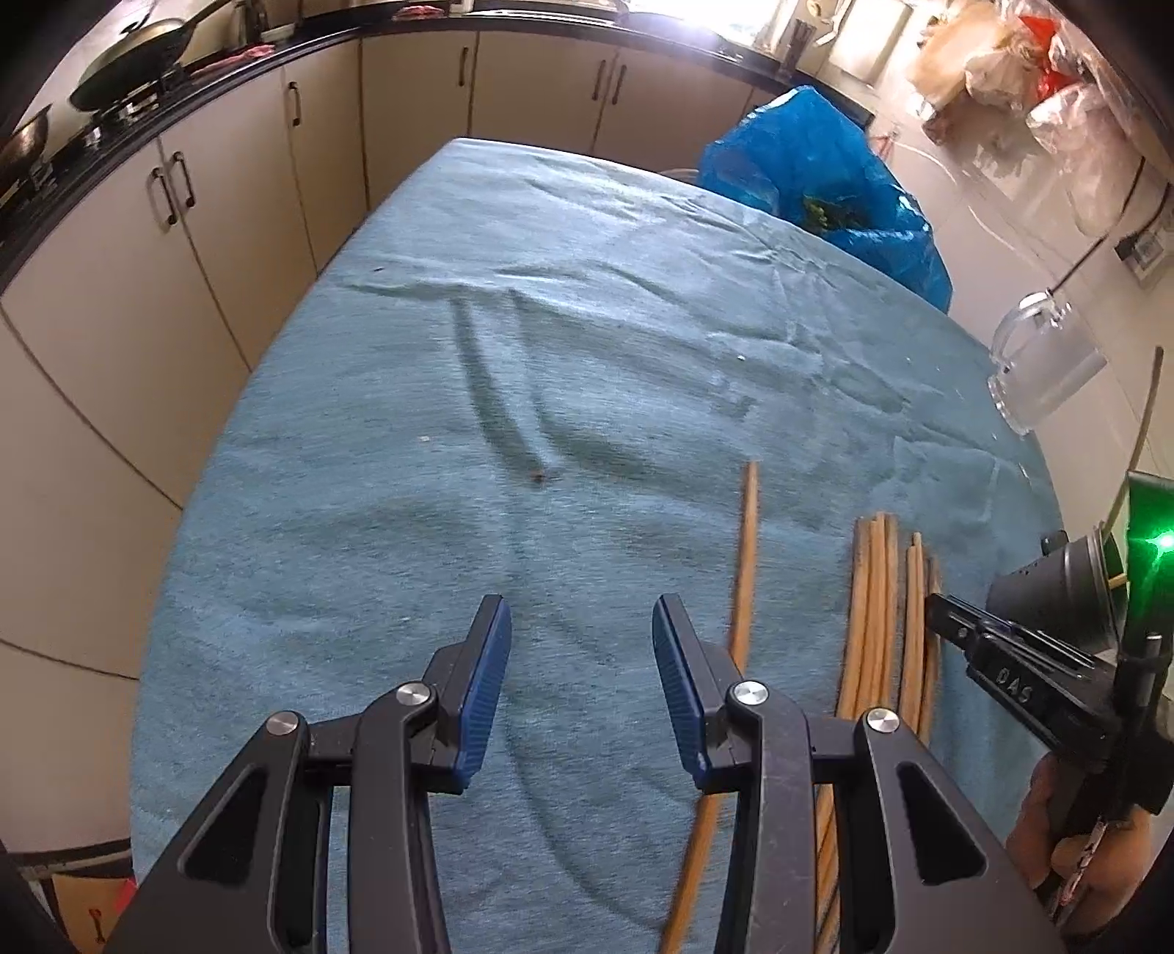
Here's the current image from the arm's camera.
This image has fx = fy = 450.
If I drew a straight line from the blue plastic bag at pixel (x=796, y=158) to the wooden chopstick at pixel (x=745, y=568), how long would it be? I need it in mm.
630mm

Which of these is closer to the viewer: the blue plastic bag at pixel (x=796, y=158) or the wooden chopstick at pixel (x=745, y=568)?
the wooden chopstick

